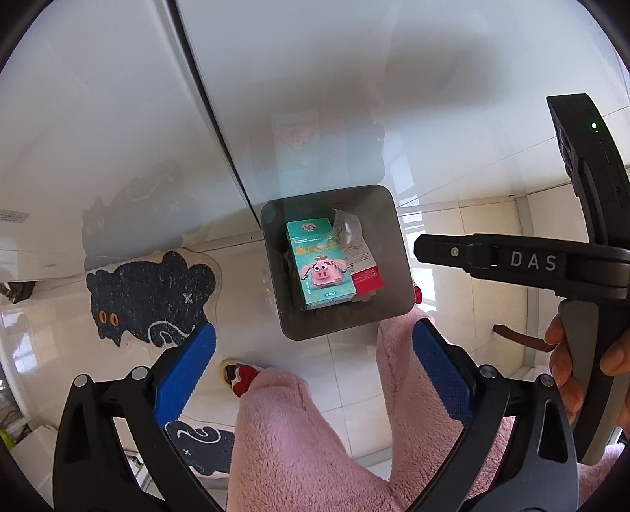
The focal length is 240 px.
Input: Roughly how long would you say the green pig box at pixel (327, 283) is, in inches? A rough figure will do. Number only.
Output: 6
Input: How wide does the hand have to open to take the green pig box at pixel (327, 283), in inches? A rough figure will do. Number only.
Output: 3
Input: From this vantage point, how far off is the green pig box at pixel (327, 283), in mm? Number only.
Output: 364
